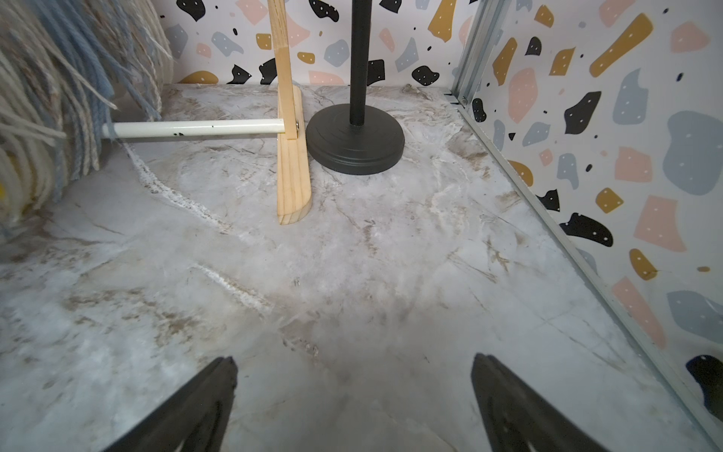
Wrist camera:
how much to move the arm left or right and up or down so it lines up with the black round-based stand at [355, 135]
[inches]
Left: 0.1 inches, up: 1.9 inches.
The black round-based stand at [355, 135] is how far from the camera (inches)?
10.2 inches.
